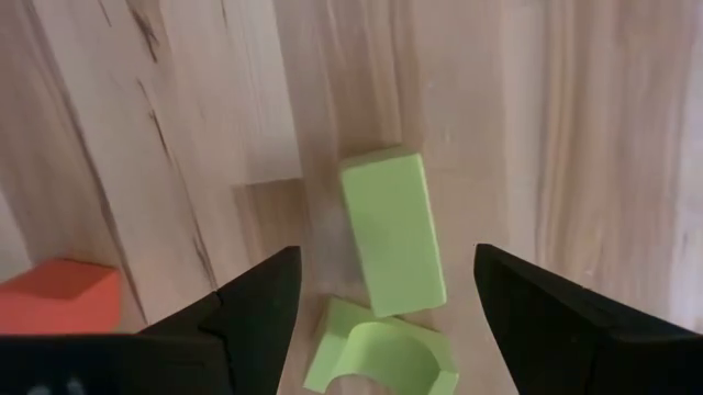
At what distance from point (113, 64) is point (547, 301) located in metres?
0.17

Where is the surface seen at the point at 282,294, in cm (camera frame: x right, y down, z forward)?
(-1.9, 2.4, 8.7)

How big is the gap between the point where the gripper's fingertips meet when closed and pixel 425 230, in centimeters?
3.1

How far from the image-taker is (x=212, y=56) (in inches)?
5.62

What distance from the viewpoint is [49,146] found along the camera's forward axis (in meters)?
0.15

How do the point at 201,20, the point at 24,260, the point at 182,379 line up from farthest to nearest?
the point at 24,260 → the point at 201,20 → the point at 182,379

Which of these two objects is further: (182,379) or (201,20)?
(201,20)

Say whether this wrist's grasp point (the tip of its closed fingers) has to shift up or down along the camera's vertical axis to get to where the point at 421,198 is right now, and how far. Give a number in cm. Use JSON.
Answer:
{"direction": "up", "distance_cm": 1.9}

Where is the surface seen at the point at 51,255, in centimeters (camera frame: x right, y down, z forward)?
(-14.0, 2.6, 16.1)

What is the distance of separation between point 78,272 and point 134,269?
0.02m

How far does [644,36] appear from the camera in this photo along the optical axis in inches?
5.67

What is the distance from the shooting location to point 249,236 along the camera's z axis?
16.1 centimetres

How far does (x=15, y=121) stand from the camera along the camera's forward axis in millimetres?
147

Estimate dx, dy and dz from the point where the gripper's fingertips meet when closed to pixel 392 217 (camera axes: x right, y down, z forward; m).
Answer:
(0.002, -0.011, 0.026)

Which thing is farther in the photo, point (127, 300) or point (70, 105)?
point (127, 300)

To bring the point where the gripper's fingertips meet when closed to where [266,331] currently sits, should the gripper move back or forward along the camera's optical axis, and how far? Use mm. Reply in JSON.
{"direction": "back", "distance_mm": 32}

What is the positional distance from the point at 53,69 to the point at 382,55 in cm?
13.4

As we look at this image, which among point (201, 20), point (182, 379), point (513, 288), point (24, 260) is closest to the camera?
point (182, 379)

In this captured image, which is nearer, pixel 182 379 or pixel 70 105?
pixel 182 379

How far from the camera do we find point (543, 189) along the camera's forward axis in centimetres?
15.9

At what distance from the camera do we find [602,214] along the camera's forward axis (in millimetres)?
162

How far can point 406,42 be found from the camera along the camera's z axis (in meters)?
0.14

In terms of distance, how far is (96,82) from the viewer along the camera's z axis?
144 mm

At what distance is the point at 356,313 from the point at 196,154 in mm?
101

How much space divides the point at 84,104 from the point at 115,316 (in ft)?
0.32

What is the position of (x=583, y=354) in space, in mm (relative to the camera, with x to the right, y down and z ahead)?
(39, 27, 62)

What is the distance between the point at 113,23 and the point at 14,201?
0.09 metres
